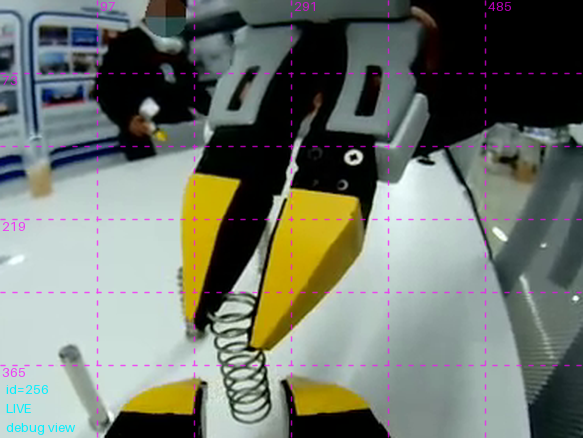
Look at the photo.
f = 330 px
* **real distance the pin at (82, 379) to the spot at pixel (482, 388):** 9 inches
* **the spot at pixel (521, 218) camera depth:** 12 inches
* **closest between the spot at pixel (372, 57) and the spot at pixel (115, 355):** the spot at pixel (372, 57)
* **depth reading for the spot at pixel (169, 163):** 43 inches
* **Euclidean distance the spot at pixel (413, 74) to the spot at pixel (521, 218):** 12 inches
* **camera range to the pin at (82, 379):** 5 inches
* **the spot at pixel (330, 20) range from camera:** 5 inches
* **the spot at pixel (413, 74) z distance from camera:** 4 inches
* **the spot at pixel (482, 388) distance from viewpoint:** 7 inches
